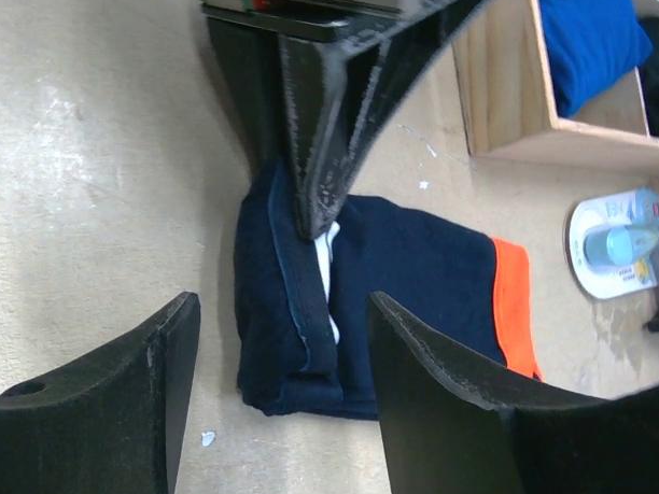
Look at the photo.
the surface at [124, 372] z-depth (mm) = 80
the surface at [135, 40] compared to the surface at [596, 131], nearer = surface at [135, 40]
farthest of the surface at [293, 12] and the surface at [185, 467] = surface at [185, 467]
